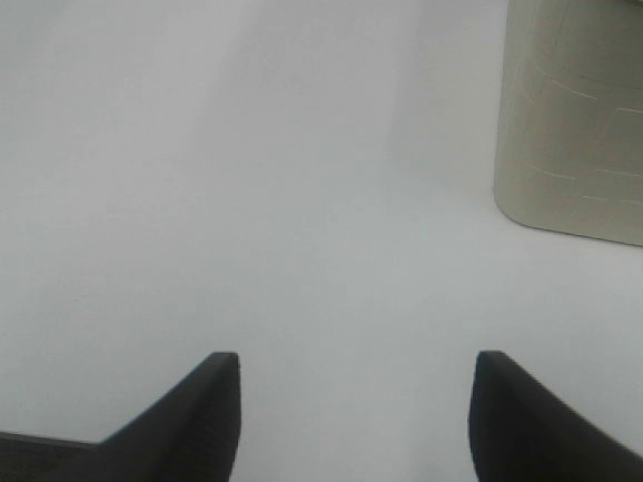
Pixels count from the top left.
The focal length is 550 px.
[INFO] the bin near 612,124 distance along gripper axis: 21.0 cm
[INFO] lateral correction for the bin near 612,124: Right
